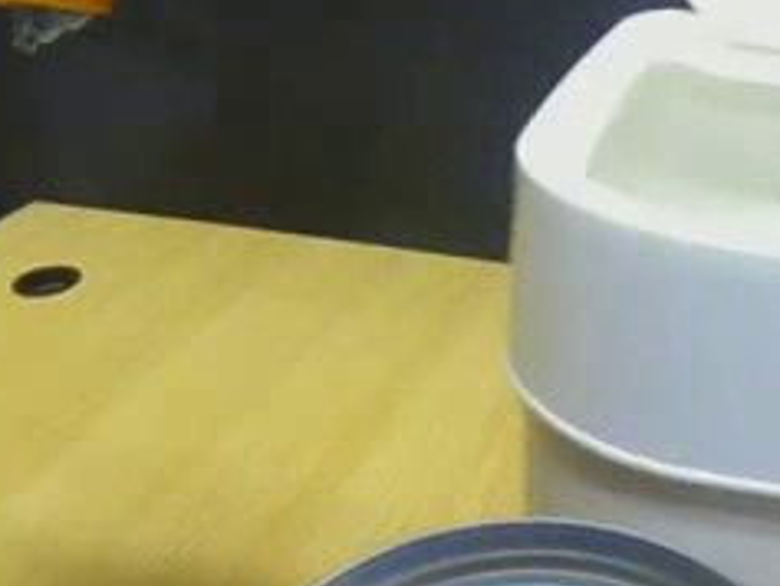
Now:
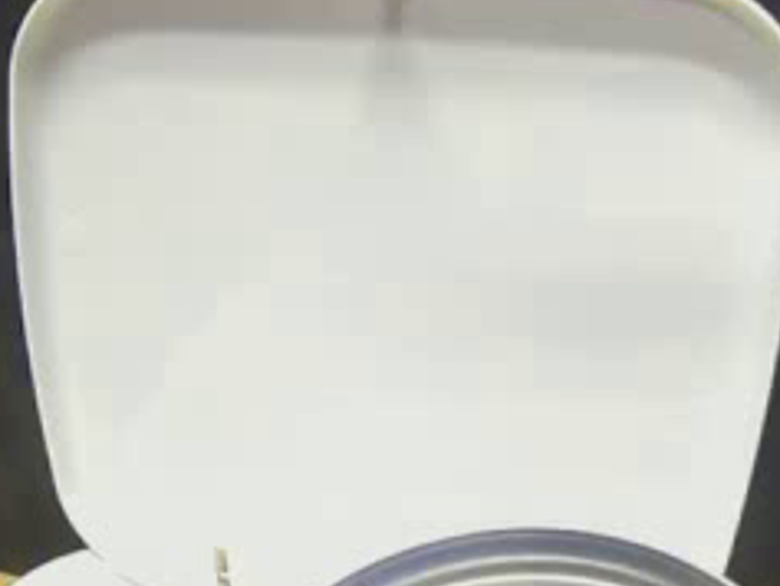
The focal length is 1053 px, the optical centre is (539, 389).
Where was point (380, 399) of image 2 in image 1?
out of view
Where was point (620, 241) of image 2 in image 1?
out of view
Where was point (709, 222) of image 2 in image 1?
out of view
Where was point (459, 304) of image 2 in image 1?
out of view
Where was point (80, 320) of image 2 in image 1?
out of view
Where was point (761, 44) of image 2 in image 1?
out of view
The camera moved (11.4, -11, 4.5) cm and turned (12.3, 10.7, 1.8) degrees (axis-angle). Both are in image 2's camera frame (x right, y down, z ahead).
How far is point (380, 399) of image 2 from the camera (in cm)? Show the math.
In image 1: out of view, so can't triangulate
Estimated depth ≈ 25.4 cm
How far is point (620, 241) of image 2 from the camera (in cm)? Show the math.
In image 1: out of view, so can't triangulate
Estimated depth ≈ 22.7 cm
